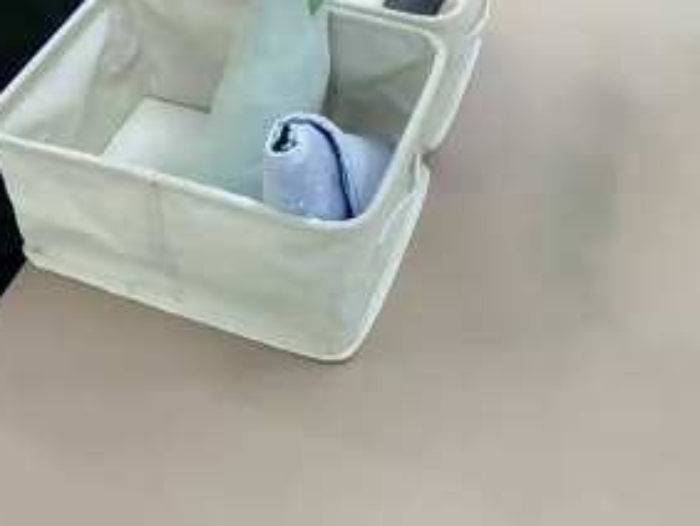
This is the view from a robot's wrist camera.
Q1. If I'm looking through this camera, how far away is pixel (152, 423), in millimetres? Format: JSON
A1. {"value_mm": 596}

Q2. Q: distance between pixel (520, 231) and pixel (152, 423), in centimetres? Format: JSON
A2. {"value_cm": 33.4}

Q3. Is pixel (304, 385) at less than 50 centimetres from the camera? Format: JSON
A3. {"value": false}

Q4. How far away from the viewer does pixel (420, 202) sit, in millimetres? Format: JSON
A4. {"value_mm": 730}

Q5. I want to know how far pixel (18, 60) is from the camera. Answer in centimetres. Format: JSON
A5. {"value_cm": 79.0}

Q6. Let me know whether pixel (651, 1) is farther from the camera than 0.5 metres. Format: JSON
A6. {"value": true}

